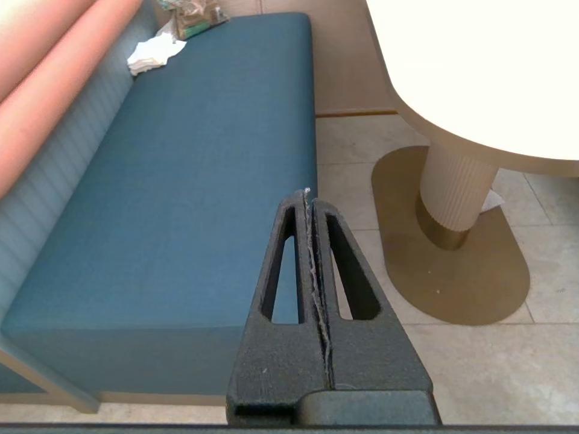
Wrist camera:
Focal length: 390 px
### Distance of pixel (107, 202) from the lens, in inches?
The depth is 29.1 inches.

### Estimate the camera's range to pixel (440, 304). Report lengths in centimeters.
About 110.2 centimeters from the camera.

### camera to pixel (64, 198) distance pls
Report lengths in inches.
Approximately 29.4 inches.

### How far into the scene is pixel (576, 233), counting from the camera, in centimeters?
Somewhere near 126.2 centimeters.

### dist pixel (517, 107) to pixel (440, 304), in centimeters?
Somewhere around 80.6 centimeters.

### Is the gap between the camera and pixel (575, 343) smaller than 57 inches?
yes

